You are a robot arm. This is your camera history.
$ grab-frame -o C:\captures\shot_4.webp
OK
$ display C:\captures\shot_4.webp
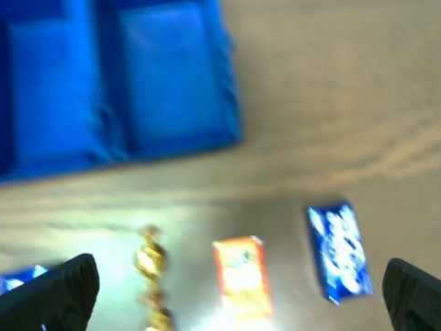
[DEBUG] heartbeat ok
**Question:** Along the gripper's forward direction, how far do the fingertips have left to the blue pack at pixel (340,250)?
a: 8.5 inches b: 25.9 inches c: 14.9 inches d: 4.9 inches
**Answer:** d

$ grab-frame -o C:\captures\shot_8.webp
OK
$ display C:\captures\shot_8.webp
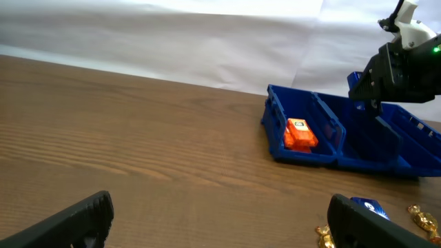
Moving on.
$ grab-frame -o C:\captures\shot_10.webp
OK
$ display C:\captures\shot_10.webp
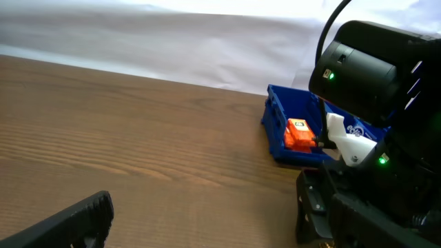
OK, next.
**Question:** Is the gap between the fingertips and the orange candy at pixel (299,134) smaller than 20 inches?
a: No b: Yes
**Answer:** b

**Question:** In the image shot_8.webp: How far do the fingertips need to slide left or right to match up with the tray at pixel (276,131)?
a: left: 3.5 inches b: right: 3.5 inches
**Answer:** b

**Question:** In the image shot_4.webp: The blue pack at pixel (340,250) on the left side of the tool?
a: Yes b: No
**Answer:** b

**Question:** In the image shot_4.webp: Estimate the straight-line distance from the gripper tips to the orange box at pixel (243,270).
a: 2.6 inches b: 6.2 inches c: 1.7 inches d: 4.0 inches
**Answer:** b

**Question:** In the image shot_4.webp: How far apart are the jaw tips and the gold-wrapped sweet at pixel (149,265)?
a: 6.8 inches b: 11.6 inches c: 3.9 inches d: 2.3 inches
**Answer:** a

